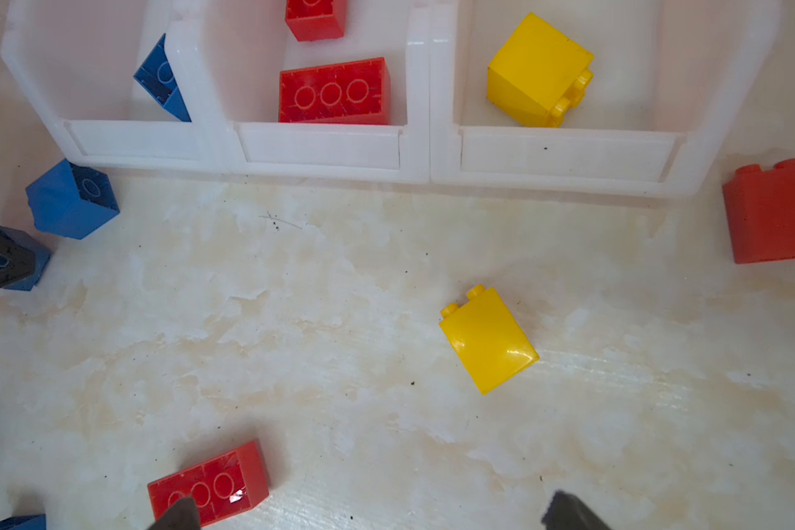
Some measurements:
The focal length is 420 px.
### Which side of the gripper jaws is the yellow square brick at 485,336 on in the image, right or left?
right

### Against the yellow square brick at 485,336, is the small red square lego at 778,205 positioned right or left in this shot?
right

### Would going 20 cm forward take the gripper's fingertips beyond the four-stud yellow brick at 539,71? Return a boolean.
True

